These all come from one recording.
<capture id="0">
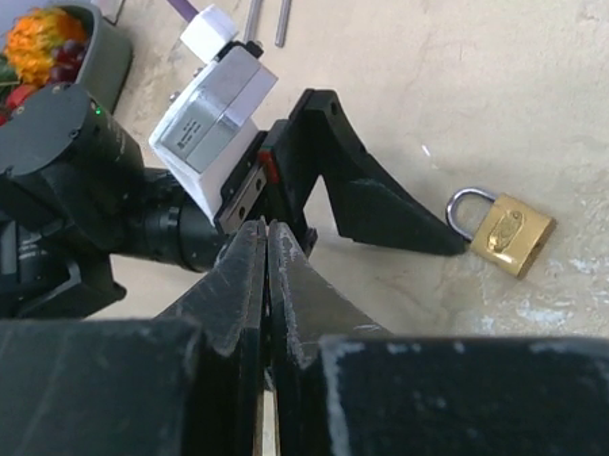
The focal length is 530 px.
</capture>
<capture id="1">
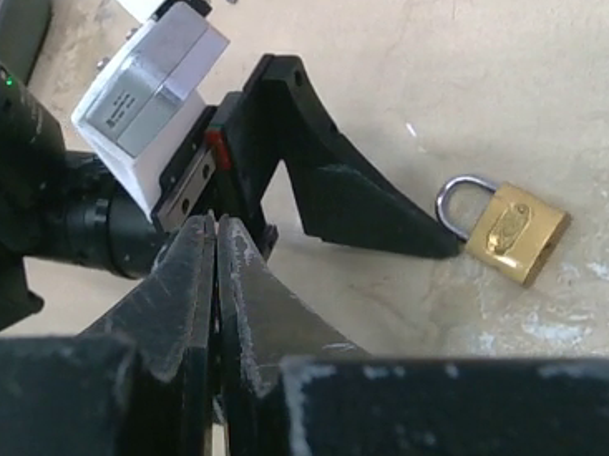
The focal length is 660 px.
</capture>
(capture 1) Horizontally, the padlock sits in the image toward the right.
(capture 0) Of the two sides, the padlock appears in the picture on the right.
